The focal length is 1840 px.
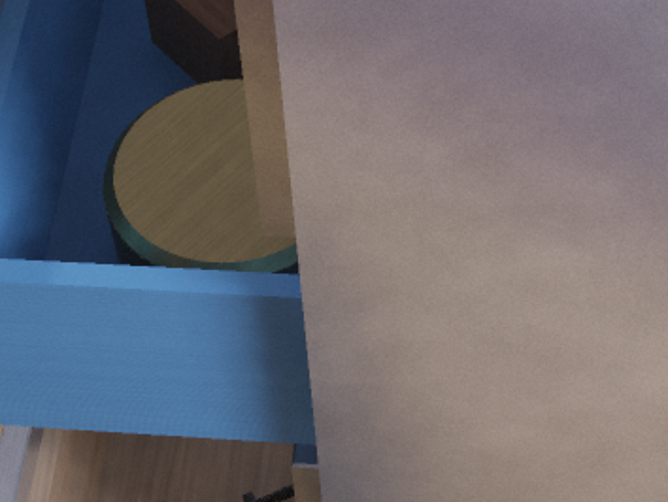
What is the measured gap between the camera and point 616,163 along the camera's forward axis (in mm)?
433

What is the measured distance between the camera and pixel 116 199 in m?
0.60

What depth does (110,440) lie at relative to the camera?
0.84 meters

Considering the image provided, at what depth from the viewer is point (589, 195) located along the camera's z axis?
0.44 meters

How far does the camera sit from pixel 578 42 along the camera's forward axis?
1.316 ft

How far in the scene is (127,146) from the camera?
61.1cm

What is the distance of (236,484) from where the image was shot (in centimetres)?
82.7

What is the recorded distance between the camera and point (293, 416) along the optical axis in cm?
57.1

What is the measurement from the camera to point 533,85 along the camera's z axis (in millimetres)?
414
